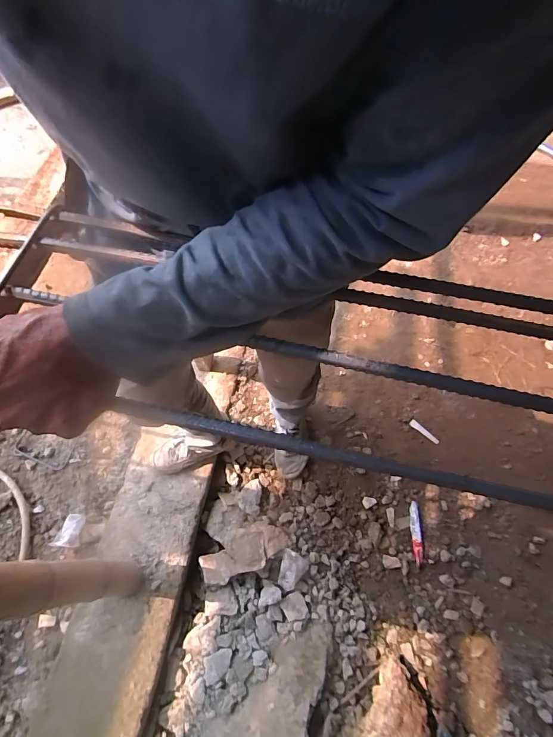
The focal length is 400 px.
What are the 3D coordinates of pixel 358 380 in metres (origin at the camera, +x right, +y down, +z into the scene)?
(0.274, 0.039, 1.323)

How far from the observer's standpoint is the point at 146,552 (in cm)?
105.4

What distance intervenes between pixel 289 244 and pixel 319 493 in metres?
1.010

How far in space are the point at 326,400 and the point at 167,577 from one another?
67.3 cm

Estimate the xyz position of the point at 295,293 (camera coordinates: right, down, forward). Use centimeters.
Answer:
(1.4, -5.4, 28.7)

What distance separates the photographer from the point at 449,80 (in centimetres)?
18.0

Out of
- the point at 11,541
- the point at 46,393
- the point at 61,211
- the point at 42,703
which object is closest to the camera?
the point at 46,393

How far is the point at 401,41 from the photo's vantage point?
0.176 m

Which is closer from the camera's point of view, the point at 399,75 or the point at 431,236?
the point at 399,75

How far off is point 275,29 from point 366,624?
1.205 metres

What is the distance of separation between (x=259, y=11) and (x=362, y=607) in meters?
1.201

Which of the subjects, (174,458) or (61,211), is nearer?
(61,211)

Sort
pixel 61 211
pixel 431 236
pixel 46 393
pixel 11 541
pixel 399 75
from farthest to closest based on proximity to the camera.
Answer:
pixel 11 541 > pixel 61 211 > pixel 46 393 > pixel 431 236 > pixel 399 75

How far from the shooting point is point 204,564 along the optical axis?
1.047 metres

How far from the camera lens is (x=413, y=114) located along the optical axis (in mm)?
198

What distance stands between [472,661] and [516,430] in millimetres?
675

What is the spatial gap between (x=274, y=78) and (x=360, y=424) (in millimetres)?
1167

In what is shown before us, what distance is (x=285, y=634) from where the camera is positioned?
1024 mm

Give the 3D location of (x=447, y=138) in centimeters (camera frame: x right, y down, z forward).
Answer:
(8.6, -11.7, 20.0)

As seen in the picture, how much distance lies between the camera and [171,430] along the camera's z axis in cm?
118.0

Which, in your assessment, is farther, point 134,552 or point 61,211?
point 134,552

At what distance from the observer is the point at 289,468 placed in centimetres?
115.8

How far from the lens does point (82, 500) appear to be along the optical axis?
3.752 feet
